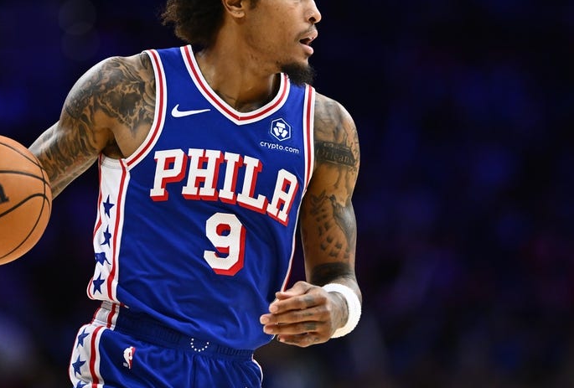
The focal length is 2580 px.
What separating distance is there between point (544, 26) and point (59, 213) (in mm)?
8435

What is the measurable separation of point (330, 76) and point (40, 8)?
411cm

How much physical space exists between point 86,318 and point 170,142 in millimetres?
16552

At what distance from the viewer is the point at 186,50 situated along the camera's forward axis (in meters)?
9.95

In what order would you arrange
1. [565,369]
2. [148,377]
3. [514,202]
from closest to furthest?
1. [148,377]
2. [565,369]
3. [514,202]

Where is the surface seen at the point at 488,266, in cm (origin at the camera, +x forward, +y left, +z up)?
(2726, -213, -76)

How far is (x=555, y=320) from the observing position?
25431 mm

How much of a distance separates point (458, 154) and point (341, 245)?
20.2 meters

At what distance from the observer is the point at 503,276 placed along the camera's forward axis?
26953 mm

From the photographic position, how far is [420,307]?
26.4m

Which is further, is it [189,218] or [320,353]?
[320,353]

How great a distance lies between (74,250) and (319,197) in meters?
17.0

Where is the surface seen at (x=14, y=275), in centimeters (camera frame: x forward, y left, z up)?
(2675, 283, -84)

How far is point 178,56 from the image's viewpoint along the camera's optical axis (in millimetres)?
9891

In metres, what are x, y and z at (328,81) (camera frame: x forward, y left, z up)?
(31.60, -0.50, 1.37)

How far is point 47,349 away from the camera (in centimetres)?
2528

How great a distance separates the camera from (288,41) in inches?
384

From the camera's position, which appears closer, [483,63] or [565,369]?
[565,369]

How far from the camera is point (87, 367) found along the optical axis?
9088 millimetres

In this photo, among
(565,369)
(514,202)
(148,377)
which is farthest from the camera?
(514,202)

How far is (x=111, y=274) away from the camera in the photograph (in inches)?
363

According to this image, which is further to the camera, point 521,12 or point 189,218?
point 521,12

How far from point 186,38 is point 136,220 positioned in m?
1.30
